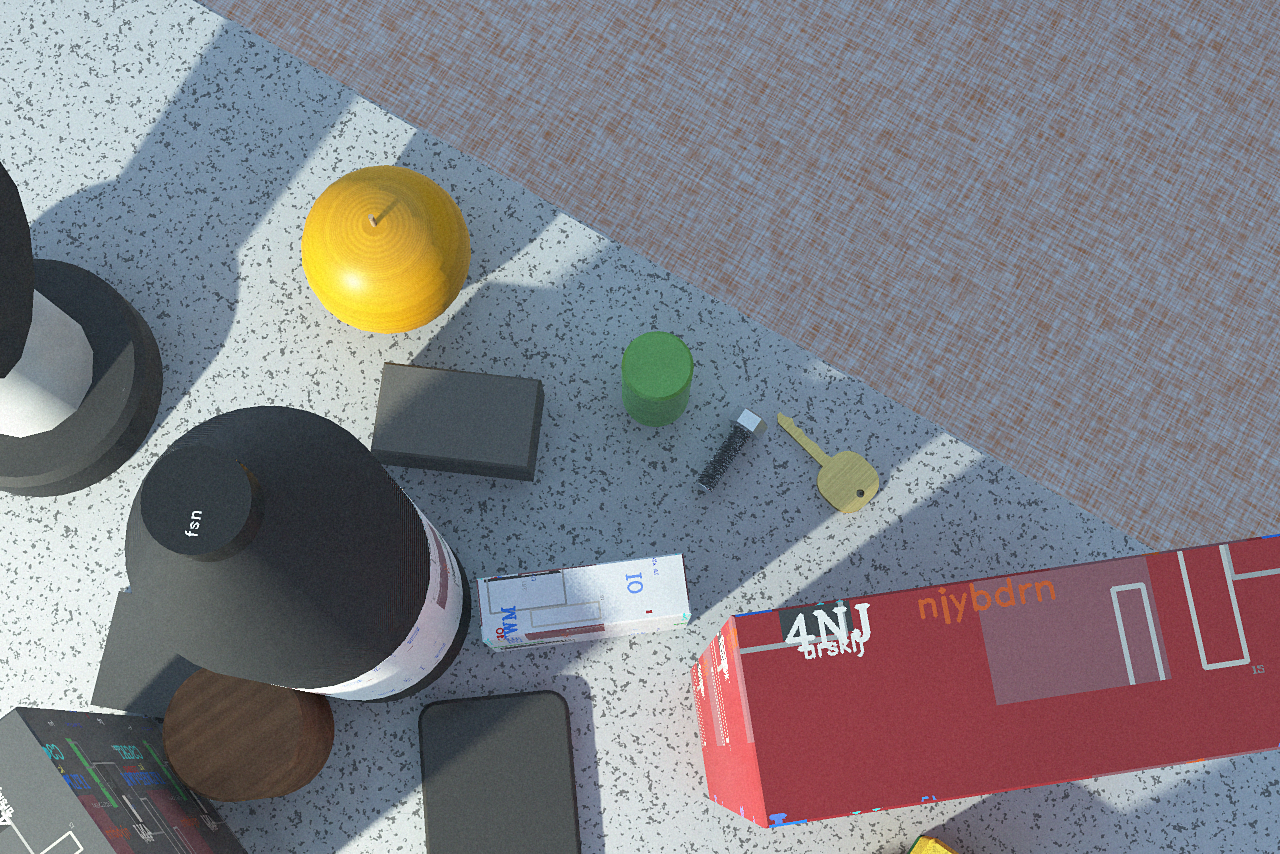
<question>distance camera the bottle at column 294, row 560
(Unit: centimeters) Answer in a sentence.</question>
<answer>Judging by eye, the bottle at column 294, row 560 is 45.2 centimeters from the camera.</answer>
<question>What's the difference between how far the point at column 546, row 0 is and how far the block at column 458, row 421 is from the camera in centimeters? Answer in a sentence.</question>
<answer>The depth gap between the block at column 458, row 421 and the farther point at column 546, row 0 is 93.2 centimeters.</answer>
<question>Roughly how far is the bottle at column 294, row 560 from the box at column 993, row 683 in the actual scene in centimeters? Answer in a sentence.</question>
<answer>The Euclidean distance from the bottle at column 294, row 560 to the box at column 993, row 683 measures 20.3 centimeters.</answer>
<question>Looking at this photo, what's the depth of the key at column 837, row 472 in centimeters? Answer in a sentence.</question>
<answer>The camera is separated from the key at column 837, row 472 by 73.3 centimeters.</answer>
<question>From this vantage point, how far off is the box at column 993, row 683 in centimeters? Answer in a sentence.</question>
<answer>The depth of the box at column 993, row 683 is 43.0 centimeters.</answer>
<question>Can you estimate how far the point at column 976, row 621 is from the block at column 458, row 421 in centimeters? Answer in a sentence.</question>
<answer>The Euclidean distance from the block at column 458, row 421 to the point at column 976, row 621 measures 33.0 centimeters.</answer>
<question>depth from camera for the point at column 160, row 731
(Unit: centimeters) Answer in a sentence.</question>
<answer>The point at column 160, row 731 is at a depth of 70.8 centimeters.</answer>
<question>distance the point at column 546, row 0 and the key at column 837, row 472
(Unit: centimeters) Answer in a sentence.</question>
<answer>The point at column 546, row 0 and the key at column 837, row 472 are 104.0 centimeters apart.</answer>
